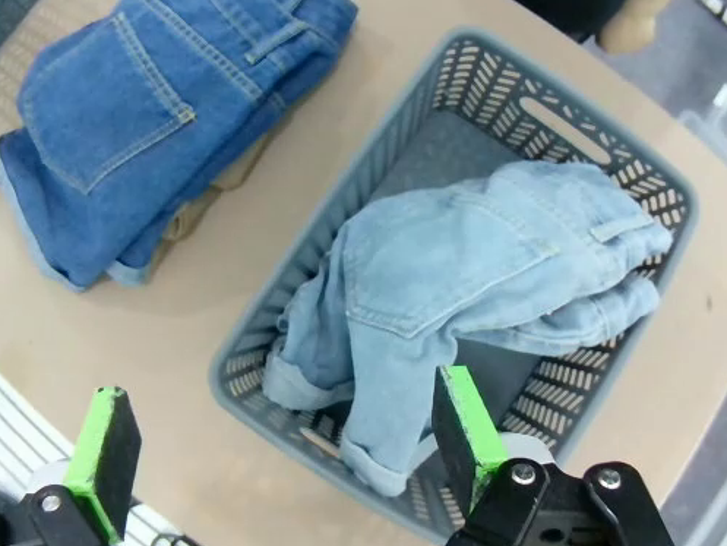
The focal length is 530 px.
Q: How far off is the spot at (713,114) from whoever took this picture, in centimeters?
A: 126.5 cm.
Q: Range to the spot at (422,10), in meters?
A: 0.461 m.
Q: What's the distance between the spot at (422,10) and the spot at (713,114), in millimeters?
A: 1275 mm.
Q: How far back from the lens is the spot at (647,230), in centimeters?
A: 31.9 cm.
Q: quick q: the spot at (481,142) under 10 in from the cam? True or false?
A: False.
